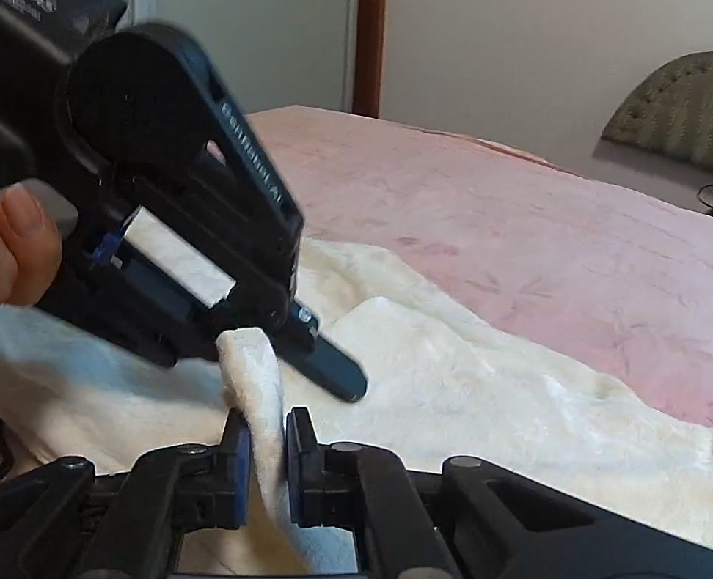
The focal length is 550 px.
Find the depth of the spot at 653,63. 1.25 m
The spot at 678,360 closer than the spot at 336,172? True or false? true
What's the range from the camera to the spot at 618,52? 1.31 m
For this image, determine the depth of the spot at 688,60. 1.18 m
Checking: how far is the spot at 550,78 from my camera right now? 1.44 m
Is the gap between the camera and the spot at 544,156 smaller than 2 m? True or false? true
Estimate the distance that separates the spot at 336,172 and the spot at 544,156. 1.10 m
